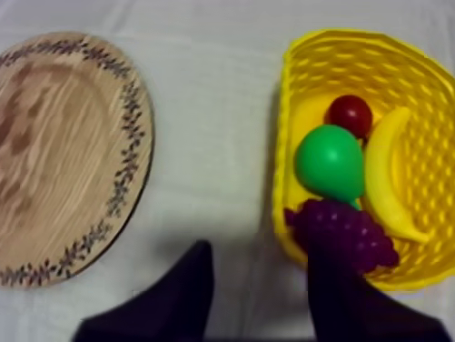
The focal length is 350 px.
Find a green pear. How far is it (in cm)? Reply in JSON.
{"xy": [329, 162], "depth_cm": 30.6}
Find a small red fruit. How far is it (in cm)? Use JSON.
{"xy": [350, 114], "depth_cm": 33.5}
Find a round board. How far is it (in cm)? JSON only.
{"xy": [35, 149], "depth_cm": 32.1}
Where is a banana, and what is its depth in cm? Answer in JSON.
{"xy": [379, 176], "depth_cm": 32.5}
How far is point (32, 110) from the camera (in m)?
0.333
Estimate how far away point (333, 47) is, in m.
0.307
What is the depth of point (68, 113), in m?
0.337
